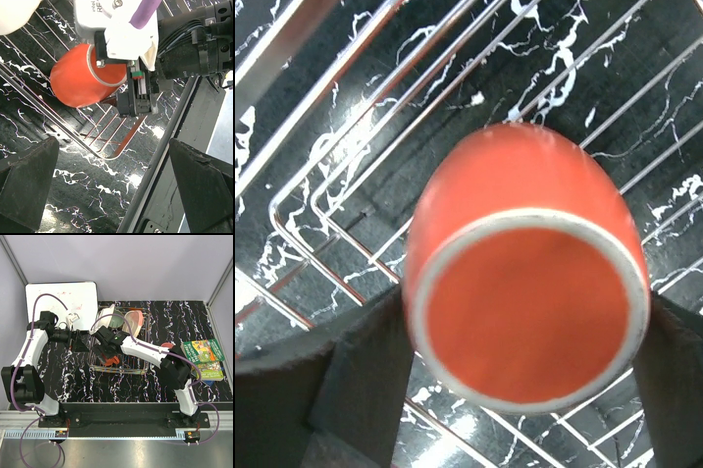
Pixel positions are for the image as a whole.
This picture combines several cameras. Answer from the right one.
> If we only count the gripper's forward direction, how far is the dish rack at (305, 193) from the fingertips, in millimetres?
The dish rack at (305, 193) is 72 mm ahead.
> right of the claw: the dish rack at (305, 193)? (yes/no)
No.
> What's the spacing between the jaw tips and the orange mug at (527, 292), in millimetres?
I'd put it at 55 mm.
